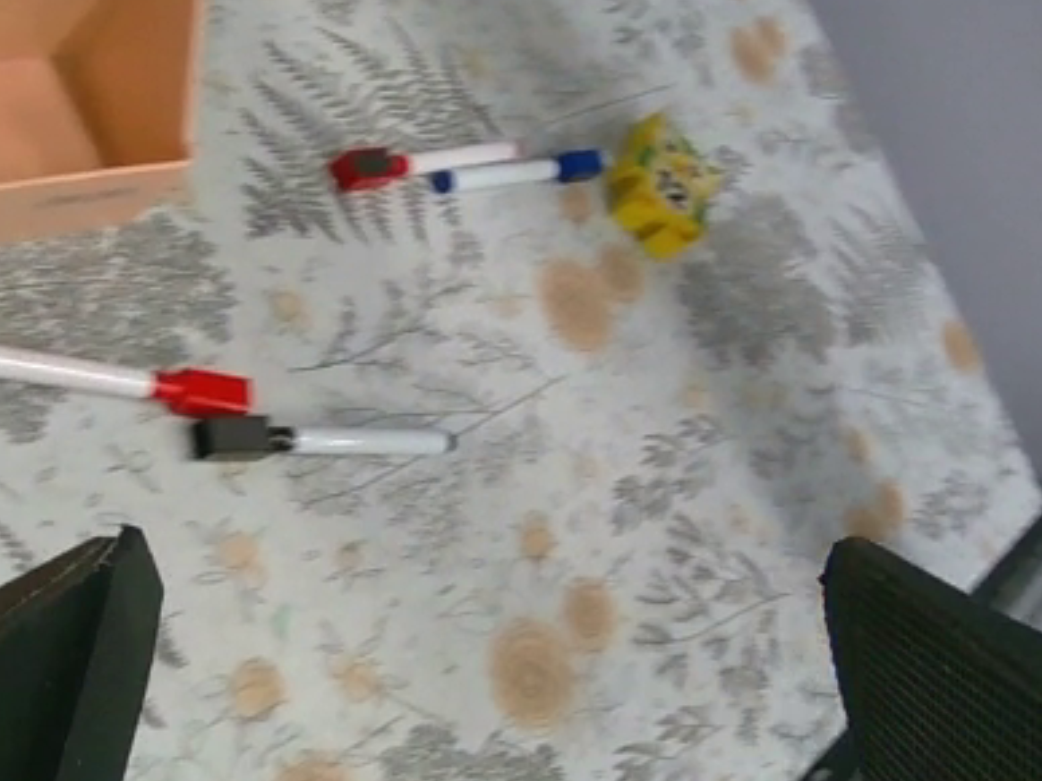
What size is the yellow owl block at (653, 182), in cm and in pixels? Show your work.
Actual size ≈ 5.8 cm
Opposite edges: (623, 147), (700, 236)
Apparent size = √((700 − 623)² + (236 − 147)²) = 118 px
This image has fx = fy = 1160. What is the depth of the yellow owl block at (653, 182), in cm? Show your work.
Distance = focal length × actual size ÷ apparent size = 1160 × 5.8 ÷ 118 = 57.0 cm
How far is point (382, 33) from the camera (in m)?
0.498
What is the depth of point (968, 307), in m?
0.853
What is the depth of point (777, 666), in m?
0.533
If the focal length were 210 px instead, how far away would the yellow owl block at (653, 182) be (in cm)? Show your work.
Distance = focal length × actual size ÷ apparent size = 210 × 5.8 ÷ 118 = 10.3 cm
